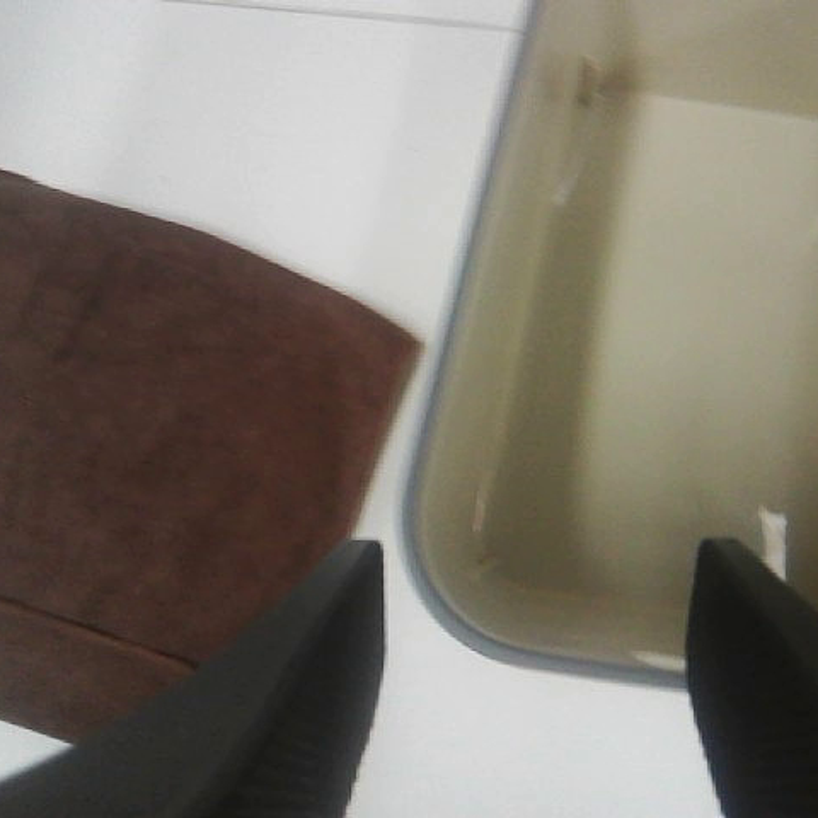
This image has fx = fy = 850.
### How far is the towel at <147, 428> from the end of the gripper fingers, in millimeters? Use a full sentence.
The towel at <147, 428> sits 352 mm from the gripper's fingertips.

